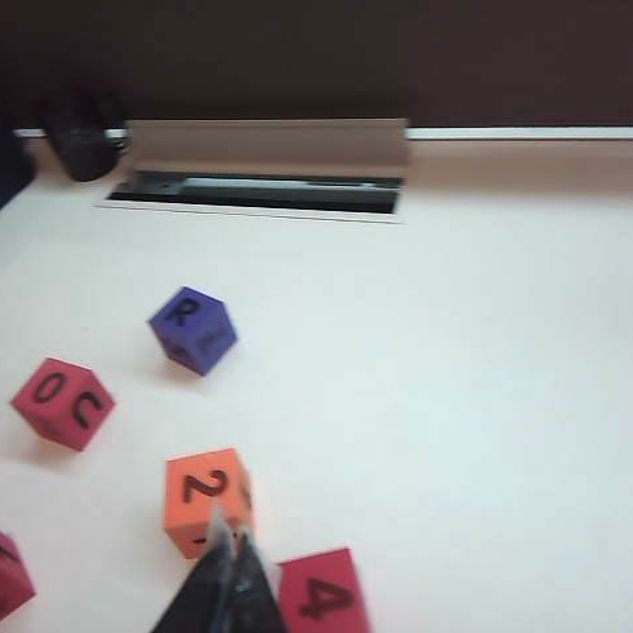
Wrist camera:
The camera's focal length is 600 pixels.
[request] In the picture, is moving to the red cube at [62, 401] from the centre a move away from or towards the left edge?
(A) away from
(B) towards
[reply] B
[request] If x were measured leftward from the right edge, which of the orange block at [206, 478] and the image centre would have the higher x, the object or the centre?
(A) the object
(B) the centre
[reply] A
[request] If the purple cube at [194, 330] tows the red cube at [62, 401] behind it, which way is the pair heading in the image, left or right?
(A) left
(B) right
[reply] B
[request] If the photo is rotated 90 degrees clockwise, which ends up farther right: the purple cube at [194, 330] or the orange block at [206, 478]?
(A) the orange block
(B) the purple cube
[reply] B
